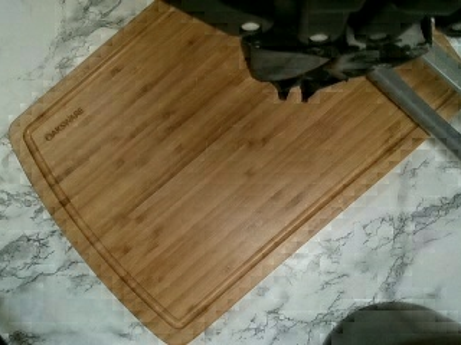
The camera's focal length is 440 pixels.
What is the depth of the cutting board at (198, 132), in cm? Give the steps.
True size ≈ 29.7 cm
Edge pixels: (115, 36), (297, 247)
Size in the image = √((297 − 115)² + (247 − 36)²) = 279 px
Depth = focal length × true size ÷ size in the image = 440 × 29.7 ÷ 279 = 46.8 cm
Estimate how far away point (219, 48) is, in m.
0.463
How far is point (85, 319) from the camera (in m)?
0.455
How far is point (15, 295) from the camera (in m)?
0.466
